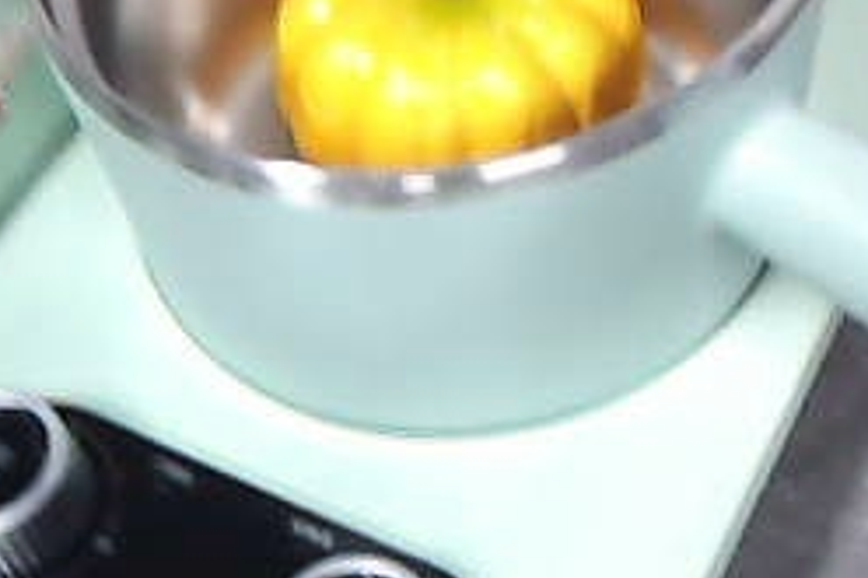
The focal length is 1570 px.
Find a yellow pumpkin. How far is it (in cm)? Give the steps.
Location: (460, 15)
Edges: (275, 26), (642, 10)
Size in the image = √((642 - 275)² + (26 - 10)²) = 367 px
Physical size ≈ 7.8 cm
Depth = focal length × physical size / size in the image = 1570 × 7.8 / 367 = 33.4 cm
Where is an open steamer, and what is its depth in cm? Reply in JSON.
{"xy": [425, 218], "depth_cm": 26.8}
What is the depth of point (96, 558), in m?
0.322
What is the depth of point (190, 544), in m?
0.321
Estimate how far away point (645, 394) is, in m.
0.333
